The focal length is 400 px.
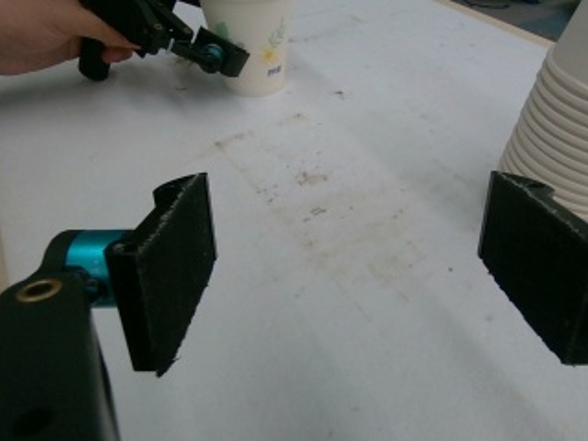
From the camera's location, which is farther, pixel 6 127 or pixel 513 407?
pixel 6 127

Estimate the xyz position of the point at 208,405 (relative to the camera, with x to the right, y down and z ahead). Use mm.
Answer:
(-35, 77, 167)

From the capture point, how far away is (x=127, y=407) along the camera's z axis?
6.62 inches

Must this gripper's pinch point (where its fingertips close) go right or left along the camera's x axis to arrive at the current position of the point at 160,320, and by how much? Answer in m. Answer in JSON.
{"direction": "left", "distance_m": 0.041}

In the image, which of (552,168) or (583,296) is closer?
(583,296)

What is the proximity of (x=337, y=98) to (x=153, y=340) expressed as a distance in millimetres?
294

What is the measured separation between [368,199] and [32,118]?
0.883 ft

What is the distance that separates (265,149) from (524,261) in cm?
22.0

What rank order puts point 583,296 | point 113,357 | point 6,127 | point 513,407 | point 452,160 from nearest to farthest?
point 583,296, point 513,407, point 113,357, point 452,160, point 6,127

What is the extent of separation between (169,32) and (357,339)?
0.244 metres

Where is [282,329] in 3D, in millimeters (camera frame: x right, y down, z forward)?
(-5, 52, 190)

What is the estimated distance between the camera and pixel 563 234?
7.7 centimetres

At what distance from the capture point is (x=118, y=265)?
0.074 m

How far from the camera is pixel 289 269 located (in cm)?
21.4

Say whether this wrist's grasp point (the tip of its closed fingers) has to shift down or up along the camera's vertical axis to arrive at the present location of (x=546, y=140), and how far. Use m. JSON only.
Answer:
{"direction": "up", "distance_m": 0.045}

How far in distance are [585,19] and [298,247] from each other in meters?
0.168

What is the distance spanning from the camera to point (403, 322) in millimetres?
190

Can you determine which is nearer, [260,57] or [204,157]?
[204,157]

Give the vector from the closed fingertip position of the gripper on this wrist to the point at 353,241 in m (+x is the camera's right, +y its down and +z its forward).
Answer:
(0.019, 0.006, 0.114)

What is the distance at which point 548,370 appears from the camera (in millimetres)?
172

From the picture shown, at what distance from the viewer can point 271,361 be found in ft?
0.588

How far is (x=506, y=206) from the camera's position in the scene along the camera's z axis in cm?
9.7

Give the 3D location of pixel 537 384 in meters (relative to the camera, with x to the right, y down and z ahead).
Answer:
(0.106, 0.072, 0.167)

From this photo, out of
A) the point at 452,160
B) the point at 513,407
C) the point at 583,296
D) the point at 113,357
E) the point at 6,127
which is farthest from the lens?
the point at 6,127

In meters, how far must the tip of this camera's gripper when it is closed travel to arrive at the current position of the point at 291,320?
0.092

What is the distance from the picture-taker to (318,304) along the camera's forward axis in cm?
19.9

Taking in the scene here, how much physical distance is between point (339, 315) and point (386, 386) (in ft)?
0.130
